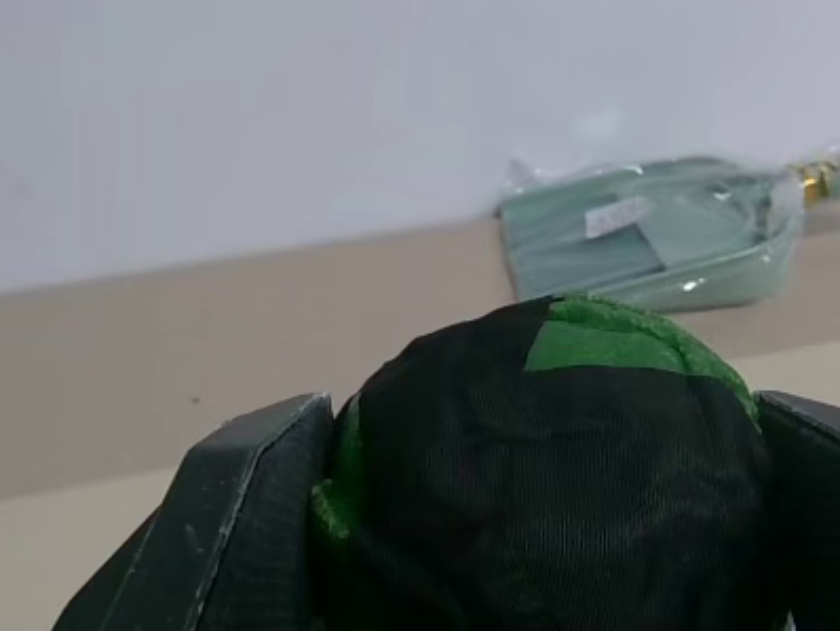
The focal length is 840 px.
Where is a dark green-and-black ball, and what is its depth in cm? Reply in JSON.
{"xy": [547, 598], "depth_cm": 7.4}
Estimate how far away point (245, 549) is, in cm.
7.2
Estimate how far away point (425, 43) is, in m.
0.43
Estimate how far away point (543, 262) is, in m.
0.40
